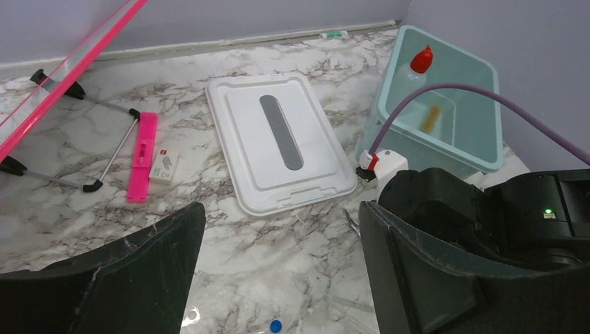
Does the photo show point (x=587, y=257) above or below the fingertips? Below.
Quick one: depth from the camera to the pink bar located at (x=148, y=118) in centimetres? 49 cm.
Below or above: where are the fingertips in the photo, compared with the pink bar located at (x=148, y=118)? Below.
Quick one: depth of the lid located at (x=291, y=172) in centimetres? 51 cm.
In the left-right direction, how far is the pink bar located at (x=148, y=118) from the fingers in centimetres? Left 24 cm.
